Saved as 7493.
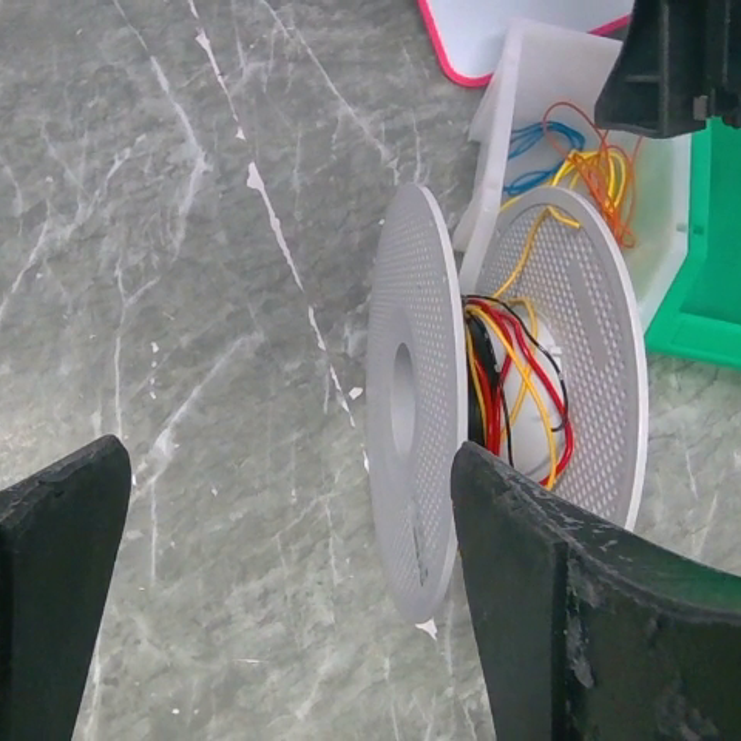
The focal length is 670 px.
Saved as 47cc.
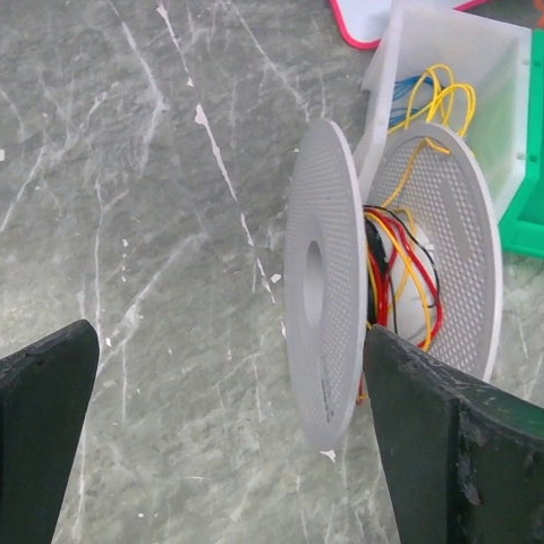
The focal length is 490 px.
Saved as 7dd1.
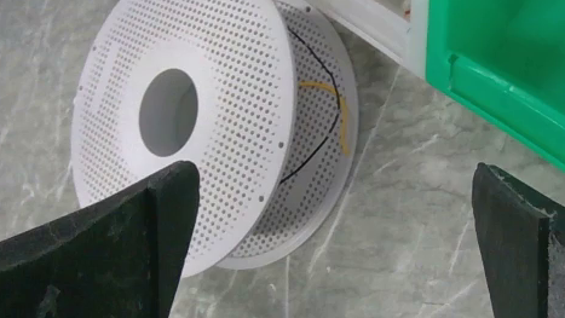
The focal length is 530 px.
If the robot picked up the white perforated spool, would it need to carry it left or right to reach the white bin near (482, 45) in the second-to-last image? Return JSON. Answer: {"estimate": "right"}
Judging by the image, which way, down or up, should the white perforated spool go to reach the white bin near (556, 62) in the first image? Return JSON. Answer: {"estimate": "up"}
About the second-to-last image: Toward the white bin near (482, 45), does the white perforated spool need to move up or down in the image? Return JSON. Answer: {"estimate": "up"}
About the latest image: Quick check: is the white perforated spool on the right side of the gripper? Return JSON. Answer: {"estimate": false}
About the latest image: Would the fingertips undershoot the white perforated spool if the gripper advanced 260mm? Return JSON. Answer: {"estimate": false}
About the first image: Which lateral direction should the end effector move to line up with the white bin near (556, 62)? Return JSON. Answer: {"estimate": "right"}
